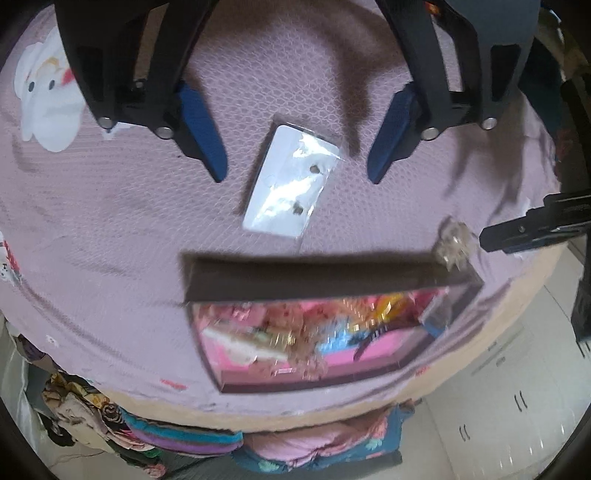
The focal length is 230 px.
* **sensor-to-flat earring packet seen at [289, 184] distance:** 12.5 centimetres
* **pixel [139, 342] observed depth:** 20.7 centimetres
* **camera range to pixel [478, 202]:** 17.1 centimetres
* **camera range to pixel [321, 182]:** 12.9 centimetres
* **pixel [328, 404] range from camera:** 47.3 centimetres
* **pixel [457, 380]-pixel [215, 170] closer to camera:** pixel [215, 170]
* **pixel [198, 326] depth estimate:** 16.0 centimetres
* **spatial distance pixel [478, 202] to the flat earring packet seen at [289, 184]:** 19.0 centimetres
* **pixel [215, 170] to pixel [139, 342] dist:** 25.0 centimetres
